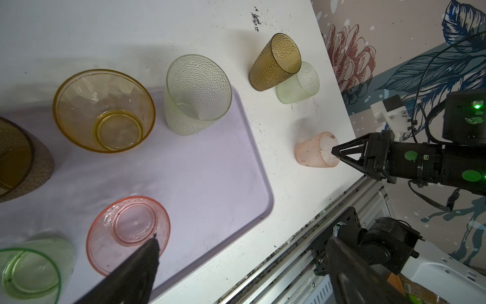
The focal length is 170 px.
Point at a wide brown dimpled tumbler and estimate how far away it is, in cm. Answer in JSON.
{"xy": [284, 54], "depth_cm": 36.2}
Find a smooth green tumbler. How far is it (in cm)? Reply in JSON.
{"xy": [299, 88], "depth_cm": 35.6}
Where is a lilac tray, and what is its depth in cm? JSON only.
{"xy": [201, 172], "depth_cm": 30.0}
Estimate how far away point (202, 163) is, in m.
0.30
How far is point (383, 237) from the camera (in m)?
0.32
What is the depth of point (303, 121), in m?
0.46
